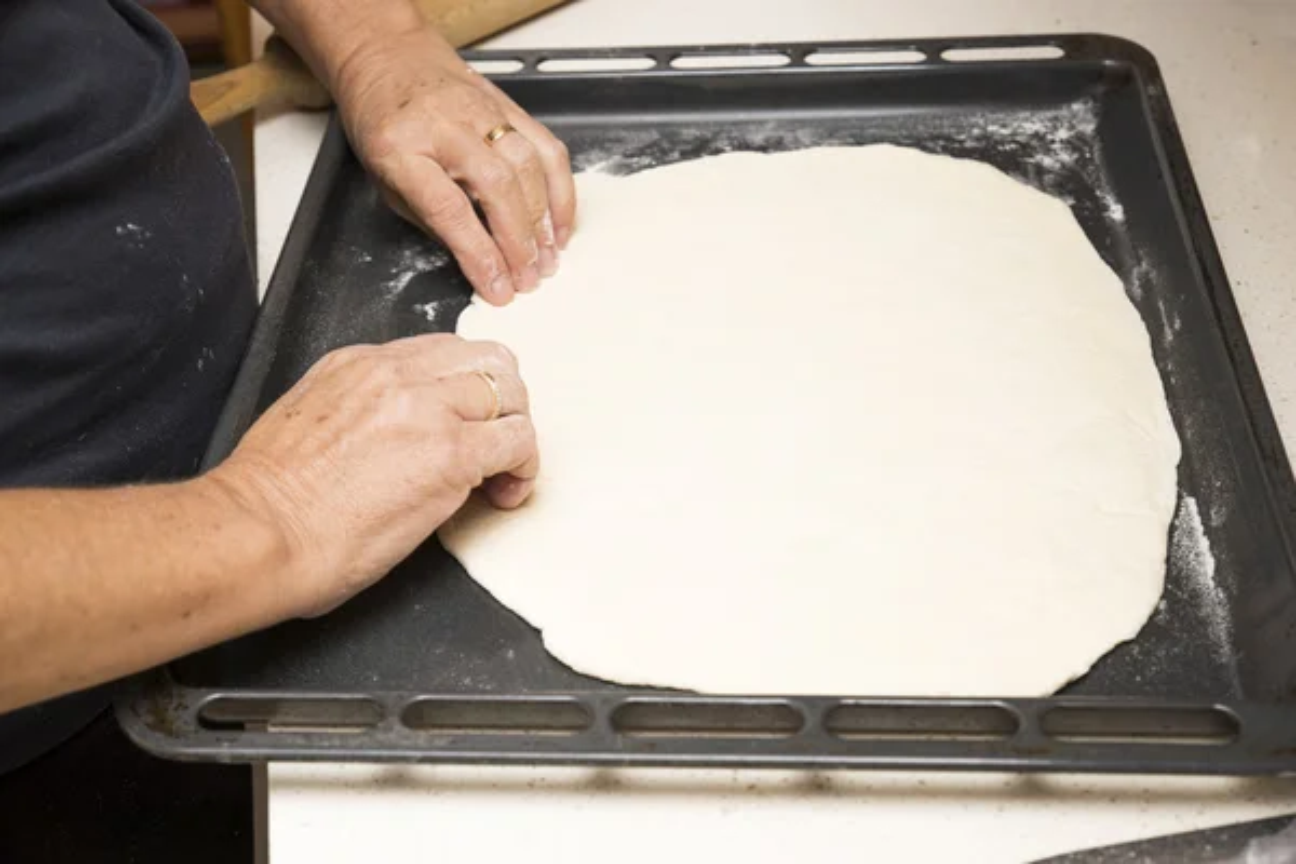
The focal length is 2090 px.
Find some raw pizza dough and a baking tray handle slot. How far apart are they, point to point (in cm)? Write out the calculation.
Raw pizza dough: at (830, 437), depth ≈ 88.1 cm
Baking tray handle slot: at (1141, 724), depth ≈ 77.5 cm
Offset across the image ≈ 15.0 cm
Depth offset = 88.1 - 77.5 = 10.6 cm
Straight-line distance = sqrt(offset across the image^2 + depth offset^2) = sqrt(15.0^2 + 10.6^2) = 18.4 cm
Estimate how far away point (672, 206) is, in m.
1.001
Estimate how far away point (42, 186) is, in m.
0.833
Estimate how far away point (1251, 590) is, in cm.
82.2
